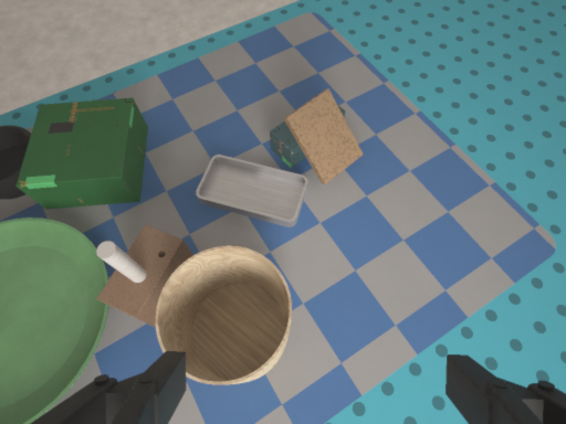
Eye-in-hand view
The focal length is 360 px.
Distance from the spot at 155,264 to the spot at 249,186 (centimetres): 12.8 cm
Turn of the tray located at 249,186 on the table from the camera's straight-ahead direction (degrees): 71°
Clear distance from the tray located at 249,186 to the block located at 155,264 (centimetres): 5.5 cm
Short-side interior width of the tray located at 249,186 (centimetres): 4.7 cm
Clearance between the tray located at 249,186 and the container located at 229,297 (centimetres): 6.1 cm
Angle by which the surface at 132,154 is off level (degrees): 90°
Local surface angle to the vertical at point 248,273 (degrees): 2°
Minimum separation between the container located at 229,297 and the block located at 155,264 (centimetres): 1.8 cm
